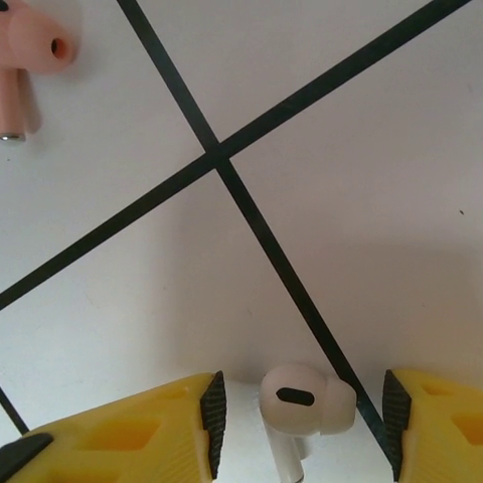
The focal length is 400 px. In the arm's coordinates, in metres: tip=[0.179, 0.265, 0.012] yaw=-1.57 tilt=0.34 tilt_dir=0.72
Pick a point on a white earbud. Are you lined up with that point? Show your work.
White earbud: at (302, 403)
Where the gripper would land: (304, 392)
Error right in the picture ≈ 0.001 m
Error up in the picture ≈ 0.001 m
Picture right, in the arm's axes = (cos(yaw), sin(yaw)) = (cos(-1.57), sin(-1.57)) = (0.001, -1.000)
Picture up, in the arm's axes = (-sin(yaw), cos(yaw)) = (1.000, 0.001)
Move = error right · picture right + error up · picture up = 0.001 · (0.001, -1.000) + 0.001 · (1.000, 0.001) = (0.001, -0.001) m
Goal = tip + move = (0.179, 0.265) + (0.001, -0.001) = (0.180, 0.264) m
Length of the move = √(0.001² + (-0.001)²) = 0.001 m
Lined up (within 0.02 m)? 0.001 < 0.02, so yes
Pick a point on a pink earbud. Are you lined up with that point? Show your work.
Pink earbud: at (20, 46)
Where the gripper would land: (304, 392)
Error right in the picture ≈ -0.057 m
Error up in the picture ≈ 0.078 m
Picture right, in the arm's axes = (cos(yaw), sin(yaw)) = (cos(-1.57), sin(-1.57)) = (0.001, -1.000)
Picture up, in the arm's axes = (-sin(yaw), cos(yaw)) = (1.000, 0.001)
Move = error right · picture right + error up · picture up = -0.057 · (0.001, -1.000) + 0.078 · (1.000, 0.001) = (0.078, 0.057) m
Goal = tip + move = (0.179, 0.265) + (0.078, 0.057) = (0.257, 0.322) m
Length of the move = √(0.078² + 0.057²) = 0.097 m
Lined up (within 0.02 m)? 0.097 ≥ 0.02, so no
